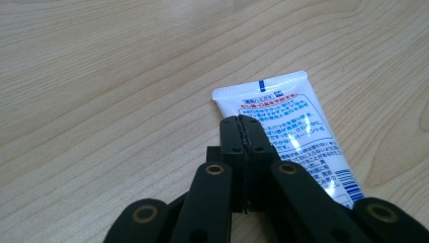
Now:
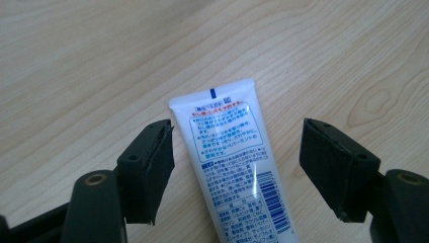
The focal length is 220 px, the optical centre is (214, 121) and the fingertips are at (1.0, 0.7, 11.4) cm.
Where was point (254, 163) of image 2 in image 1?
[329, 158]
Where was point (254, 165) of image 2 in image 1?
[330, 160]
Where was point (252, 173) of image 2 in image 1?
[330, 170]
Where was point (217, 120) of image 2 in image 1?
[270, 113]
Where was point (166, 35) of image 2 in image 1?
[210, 28]
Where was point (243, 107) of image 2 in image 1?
[300, 99]
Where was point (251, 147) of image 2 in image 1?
[320, 140]
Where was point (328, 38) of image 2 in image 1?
[381, 40]
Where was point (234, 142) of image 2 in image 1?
[297, 135]
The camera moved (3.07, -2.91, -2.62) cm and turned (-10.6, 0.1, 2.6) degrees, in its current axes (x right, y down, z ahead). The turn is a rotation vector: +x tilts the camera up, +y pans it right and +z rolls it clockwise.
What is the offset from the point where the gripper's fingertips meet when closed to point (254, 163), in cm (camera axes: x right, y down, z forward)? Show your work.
Match in image 1: (329, 158)
Lens distortion: small
With the camera's turn undone = (329, 158) rotated by (10.6, -0.1, -2.6) degrees = (328, 112)
Parallax in x = 328 - 254 = 74 px
Pixels from centre = 328 - 214 = 114 px
Depth = (focal length * move right - pixels from centre * move ahead) / parallax = (220 * 3.07 - 114 * (-2.62)) / 74 = (675.4 - (-298.68)) / 74 = 974.08 / 74 = 13.2 cm
Right of the camera = (x - centre x) * depth / focal length = (254 - 214) * 13.2 / 220 = 2.4 cm
Down from the camera = (y - centre y) * depth / focal length = (163 - 121) * 13.2 / 220 = 2.5 cm
Offset = (right, down, depth) - fingertips = (2.4, 2.5, 13.2) - (1.0, 0.7, 11.4) = (1.4, 1.8, 1.8) cm
Between the fingers? no
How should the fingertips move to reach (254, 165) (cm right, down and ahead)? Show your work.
Match in image 1: (330, 160)
Lens distortion: small
With the camera's turn undone = (330, 160) rotated by (10.6, -0.1, -2.6) degrees = (329, 114)
Parallax in x = 329 - 254 = 75 px
Pixels from centre = 329 - 214 = 115 px
Depth = (focal length * move right - pixels from centre * move ahead) / parallax = (220 * 3.07 - 115 * (-2.62)) / 75 = (675.4 - (-301.3)) / 75 = 976.7 / 75 = 13.0 cm
Right of the camera = (x - centre x) * depth / focal length = (254 - 214) * 13.0 / 220 = 2.4 cm
Down from the camera = (y - centre y) * depth / focal length = (165 - 121) * 13.0 / 220 = 2.6 cm
Offset = (right, down, depth) - fingertips = (2.4, 2.6, 13.0) - (1.0, 0.7, 11.4) = (1.4, 1.9, 1.6) cm
Between the fingers? no
